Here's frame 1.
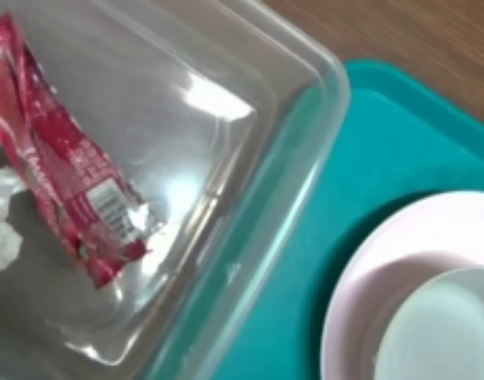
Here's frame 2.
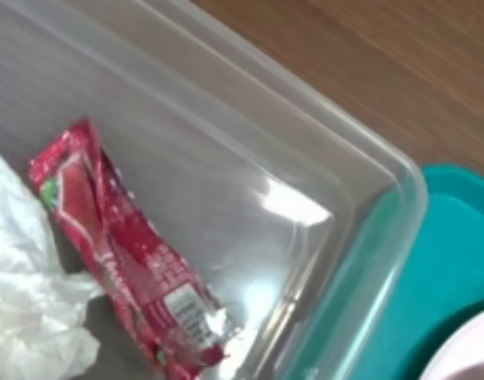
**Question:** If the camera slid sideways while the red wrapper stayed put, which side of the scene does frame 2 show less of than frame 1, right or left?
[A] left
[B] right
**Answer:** [B] right

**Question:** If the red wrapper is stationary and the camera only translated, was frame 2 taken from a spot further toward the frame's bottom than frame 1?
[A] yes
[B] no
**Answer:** [B] no

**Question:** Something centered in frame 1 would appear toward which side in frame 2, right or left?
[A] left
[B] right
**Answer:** [B] right

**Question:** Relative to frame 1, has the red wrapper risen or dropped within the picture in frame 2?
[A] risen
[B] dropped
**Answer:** [B] dropped

